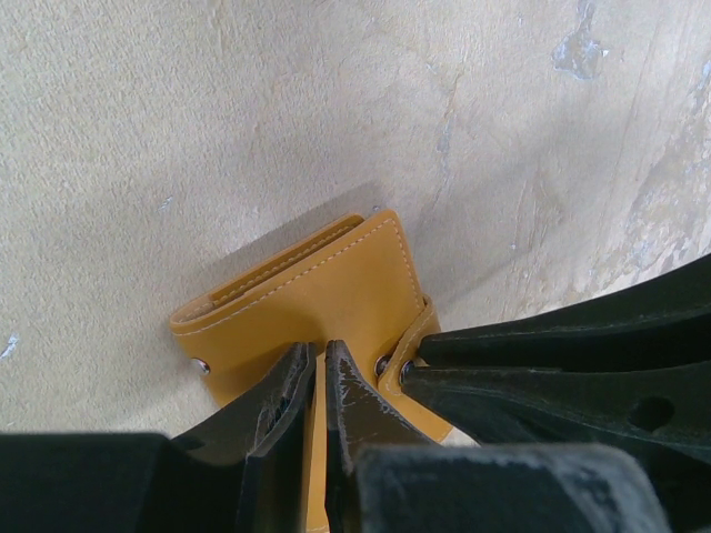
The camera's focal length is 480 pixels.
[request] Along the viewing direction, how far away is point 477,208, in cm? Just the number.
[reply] 19.8
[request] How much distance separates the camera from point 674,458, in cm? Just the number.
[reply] 11.3
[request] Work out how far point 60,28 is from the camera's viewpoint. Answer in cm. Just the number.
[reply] 10.9
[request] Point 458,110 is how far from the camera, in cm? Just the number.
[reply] 17.9
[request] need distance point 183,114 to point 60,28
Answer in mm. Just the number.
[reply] 33
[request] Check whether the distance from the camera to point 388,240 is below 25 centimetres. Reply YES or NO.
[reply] YES
